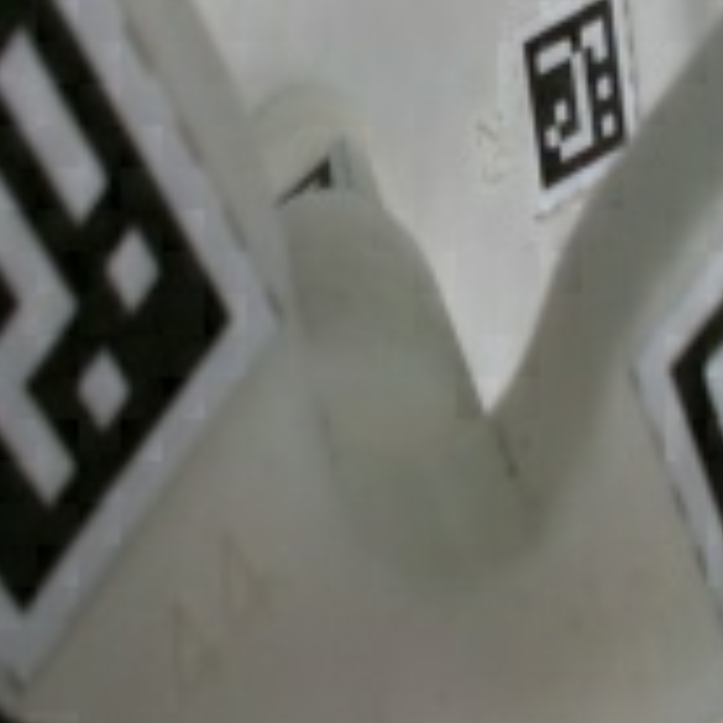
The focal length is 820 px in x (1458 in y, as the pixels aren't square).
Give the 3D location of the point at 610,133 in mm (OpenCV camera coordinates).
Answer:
(56, -29, 185)

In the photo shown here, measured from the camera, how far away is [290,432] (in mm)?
66

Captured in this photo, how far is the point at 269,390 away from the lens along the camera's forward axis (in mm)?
65

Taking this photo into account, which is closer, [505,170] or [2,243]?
[2,243]

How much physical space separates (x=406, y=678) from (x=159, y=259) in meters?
0.029

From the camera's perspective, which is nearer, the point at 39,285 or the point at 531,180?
the point at 39,285

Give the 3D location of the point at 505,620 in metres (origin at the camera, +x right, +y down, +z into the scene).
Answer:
(0.013, 0.013, 0.074)

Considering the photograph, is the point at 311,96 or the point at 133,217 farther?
the point at 311,96

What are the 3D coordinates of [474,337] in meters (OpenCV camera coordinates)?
(0.026, -0.003, 0.189)

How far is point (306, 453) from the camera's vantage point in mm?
66

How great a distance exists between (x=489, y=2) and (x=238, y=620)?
5.01 inches

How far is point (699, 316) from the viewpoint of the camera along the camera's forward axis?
7.1 cm

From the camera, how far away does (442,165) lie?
182 mm

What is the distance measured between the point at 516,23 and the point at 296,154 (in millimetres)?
52

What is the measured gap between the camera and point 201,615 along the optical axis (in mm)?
68

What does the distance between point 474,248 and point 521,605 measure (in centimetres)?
11.6

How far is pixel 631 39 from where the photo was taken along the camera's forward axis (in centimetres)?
18.1

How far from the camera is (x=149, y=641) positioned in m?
0.068

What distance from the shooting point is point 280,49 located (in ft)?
0.568

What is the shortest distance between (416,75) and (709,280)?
4.45 inches
